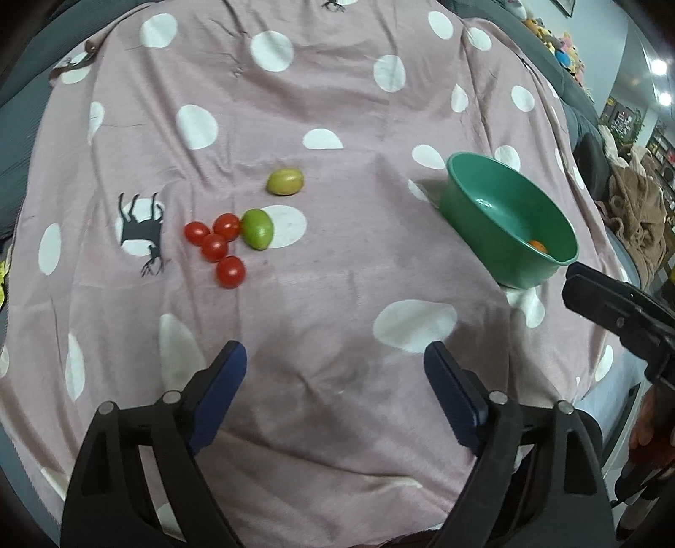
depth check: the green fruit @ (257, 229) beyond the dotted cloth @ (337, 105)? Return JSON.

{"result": false}

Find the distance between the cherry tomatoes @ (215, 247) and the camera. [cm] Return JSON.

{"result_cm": 22.8}

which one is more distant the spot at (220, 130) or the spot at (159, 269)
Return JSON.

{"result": "spot at (220, 130)"}

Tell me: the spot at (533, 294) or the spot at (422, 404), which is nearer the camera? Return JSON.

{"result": "spot at (422, 404)"}

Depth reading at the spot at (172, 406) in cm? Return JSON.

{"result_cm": 6.1}

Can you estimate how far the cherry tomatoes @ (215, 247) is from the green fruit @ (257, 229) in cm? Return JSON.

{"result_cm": 4.5}

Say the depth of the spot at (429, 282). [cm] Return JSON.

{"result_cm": 24.0}

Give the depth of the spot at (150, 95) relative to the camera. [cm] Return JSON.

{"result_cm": 21.7}

